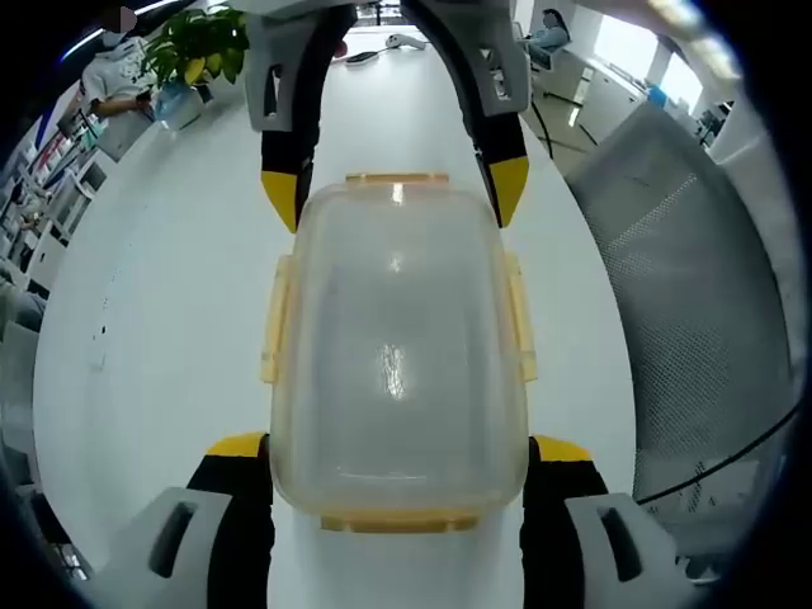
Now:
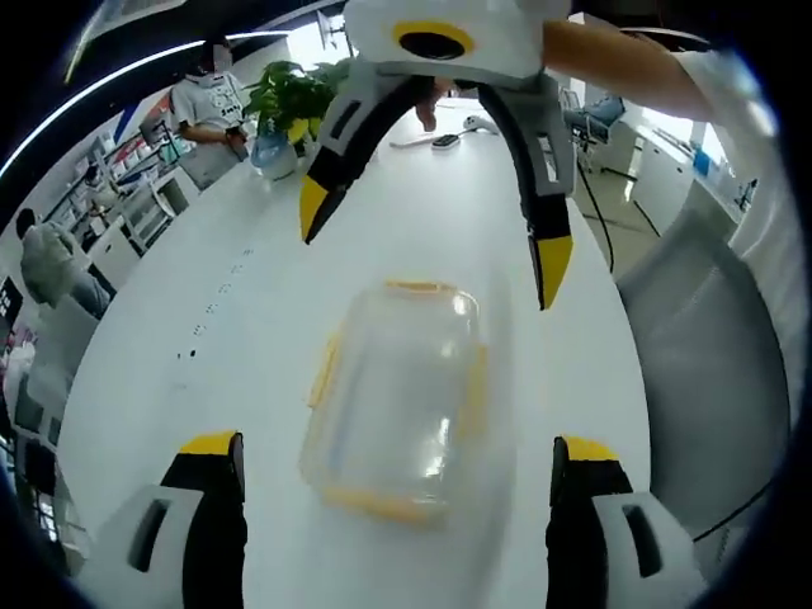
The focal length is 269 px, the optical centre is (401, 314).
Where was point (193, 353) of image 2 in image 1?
[104, 329]
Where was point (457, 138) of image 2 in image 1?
[375, 55]
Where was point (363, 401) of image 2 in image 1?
[253, 339]
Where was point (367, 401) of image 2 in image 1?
[257, 338]
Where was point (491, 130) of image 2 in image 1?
[416, 45]
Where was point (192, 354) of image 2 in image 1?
[103, 331]
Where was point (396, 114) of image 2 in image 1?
moved
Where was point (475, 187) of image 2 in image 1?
[390, 91]
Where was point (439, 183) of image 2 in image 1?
[349, 92]
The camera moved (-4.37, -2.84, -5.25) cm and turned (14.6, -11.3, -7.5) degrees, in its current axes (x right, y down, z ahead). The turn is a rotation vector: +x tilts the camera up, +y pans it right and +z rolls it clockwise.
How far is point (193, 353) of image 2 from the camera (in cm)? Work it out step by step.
Same point in image 1: (104, 329)
Lens distortion: too large to triangulate
Estimated depth ≈ 30.0 cm
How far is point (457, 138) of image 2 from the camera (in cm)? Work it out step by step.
Same point in image 1: (375, 55)
Lens distortion: too large to triangulate
Estimated depth ≈ 64.6 cm
